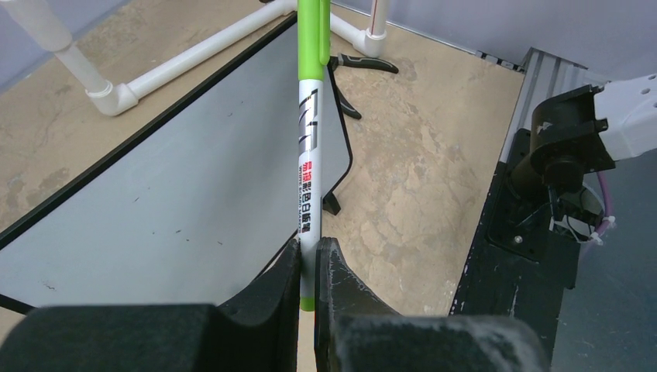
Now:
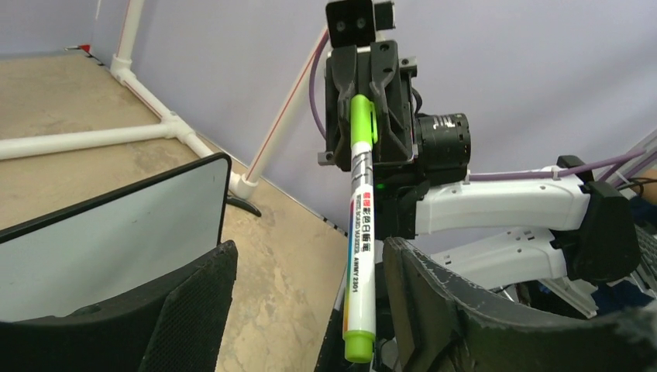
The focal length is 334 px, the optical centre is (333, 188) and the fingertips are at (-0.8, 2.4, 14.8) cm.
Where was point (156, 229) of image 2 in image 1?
[258, 116]
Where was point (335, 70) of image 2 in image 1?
out of view
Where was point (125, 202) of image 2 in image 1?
[210, 98]
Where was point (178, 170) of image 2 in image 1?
[251, 50]
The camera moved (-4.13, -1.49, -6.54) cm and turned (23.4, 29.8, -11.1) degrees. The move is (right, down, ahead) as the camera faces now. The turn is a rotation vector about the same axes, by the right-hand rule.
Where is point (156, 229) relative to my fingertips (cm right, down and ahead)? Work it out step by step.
Same point in image 1: (258, 116)
Lens distortion: small
Corrected for the turn = (258, 116) rotated by (-23.4, -29.8, 11.1) degrees = (37, 218)
Shift in x = 37 - 156 = -119 px
Pixels from centre = 37 - 333 = -296 px
Depth = (focal length × move right - pixels from centre × move ahead) / shift = (334 × (-4.13) - (-296) × (-6.54)) / (-119) = (-1379.42 - 1935.84) / (-119) = -3315.26 / (-119) = 27.9 cm
Right of the camera ≈ -15.0 cm
Down from the camera ≈ 3.4 cm
From the fingertips = (right, down, depth) - fingertips = (-15.0, 3.4, 27.9) - (-0.8, 2.4, 14.8) = (-14.2, 1.0, 13.1) cm
Is that point where the fingertips would close? no
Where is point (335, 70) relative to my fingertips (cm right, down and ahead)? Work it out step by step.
Same point in image 1: out of view, so can't triangulate
Depth by eye ≈ 25.5 cm
Right of the camera = (x - centre x) × depth / focal length = (335 - 333) × 25.5 / 334 = 0.2 cm
Down from the camera = (y - centre y) × depth / focal length = (70 - 188) × 25.5 / 334 = -9.0 cm
From the fingertips = (right, down, depth) - fingertips = (0.2, -9.0, 25.5) - (-0.8, 2.4, 14.8) = (1.0, -11.4, 10.7) cm
Is that point where the fingertips would close? no
